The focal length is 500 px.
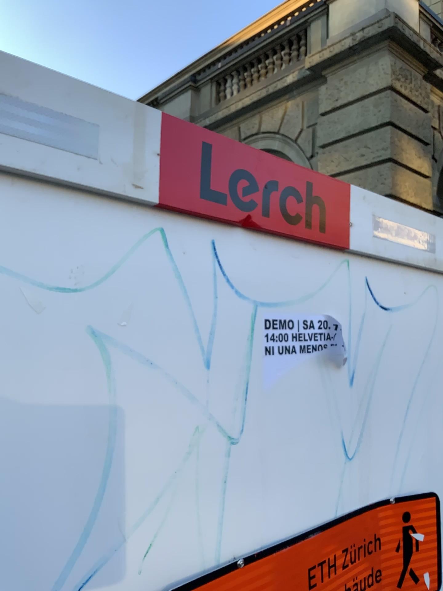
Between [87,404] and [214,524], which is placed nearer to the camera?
[87,404]

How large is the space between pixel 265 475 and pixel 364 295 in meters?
0.49

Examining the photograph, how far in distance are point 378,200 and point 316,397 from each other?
53 cm

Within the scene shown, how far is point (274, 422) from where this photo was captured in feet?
3.07

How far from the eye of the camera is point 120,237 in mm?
744

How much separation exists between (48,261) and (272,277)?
0.44m

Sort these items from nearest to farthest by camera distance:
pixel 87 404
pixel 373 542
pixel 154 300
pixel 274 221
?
pixel 87 404 → pixel 154 300 → pixel 274 221 → pixel 373 542

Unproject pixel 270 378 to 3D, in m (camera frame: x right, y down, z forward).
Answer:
(0.09, 0.17, 0.94)

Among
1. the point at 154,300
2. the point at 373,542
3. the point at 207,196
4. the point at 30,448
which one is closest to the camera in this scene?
the point at 30,448

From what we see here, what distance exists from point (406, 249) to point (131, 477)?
88 centimetres

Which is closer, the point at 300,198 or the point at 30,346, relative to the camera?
the point at 30,346

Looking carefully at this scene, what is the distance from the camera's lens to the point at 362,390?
1.13 metres

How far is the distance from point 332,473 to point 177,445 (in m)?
0.42

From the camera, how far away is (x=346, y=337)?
3.63 feet

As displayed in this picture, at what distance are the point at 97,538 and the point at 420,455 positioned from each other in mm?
905

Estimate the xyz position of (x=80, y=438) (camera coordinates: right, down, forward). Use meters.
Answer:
(-0.19, 0.20, 0.68)

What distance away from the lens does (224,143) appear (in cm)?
85

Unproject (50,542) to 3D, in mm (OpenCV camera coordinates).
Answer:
(-221, 329, 645)

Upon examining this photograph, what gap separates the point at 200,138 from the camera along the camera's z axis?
2.68 ft

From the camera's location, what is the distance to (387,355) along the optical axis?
123cm

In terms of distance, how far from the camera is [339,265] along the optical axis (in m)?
1.11

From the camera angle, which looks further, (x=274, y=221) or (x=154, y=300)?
(x=274, y=221)

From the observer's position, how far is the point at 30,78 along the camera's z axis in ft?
2.08
